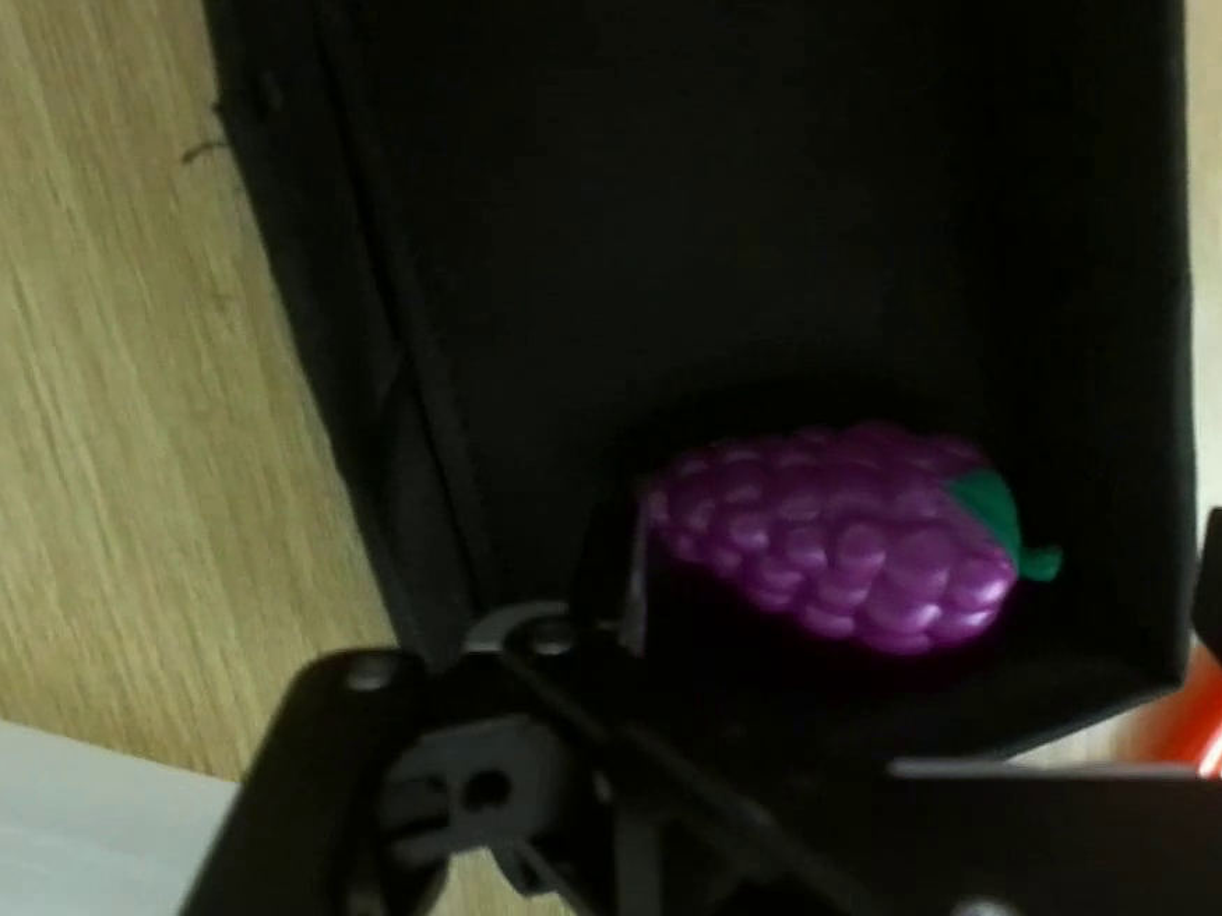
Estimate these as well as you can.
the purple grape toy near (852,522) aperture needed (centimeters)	4.4
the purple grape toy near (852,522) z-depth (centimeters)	19.5
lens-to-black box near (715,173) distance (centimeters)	21.1
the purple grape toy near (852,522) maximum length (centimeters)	9.1
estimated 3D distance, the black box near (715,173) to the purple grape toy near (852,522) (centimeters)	7.7
